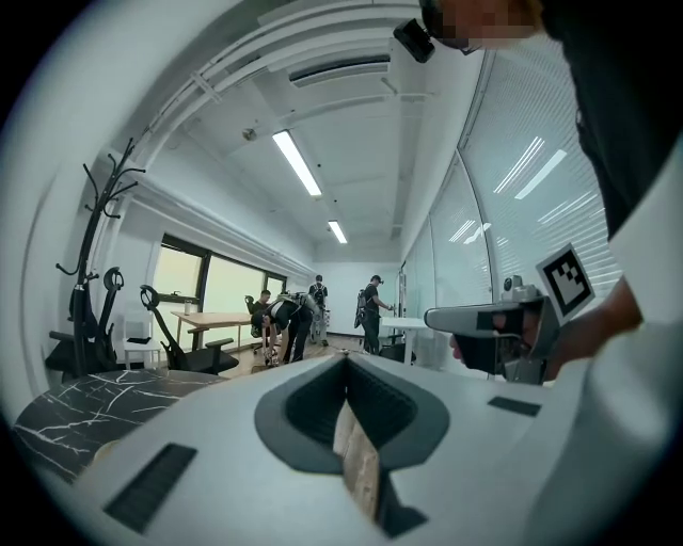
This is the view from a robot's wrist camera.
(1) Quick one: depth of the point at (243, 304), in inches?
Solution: Estimated at 127.5 in.
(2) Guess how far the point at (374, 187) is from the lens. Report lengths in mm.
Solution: It's about 3136 mm away.
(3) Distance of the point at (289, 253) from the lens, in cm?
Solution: Close to 433.5 cm.
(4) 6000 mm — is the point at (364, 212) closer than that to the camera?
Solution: yes
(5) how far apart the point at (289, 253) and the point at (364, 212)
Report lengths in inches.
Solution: ~90.7 in
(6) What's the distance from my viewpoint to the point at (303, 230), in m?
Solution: Looks like 5.052 m.
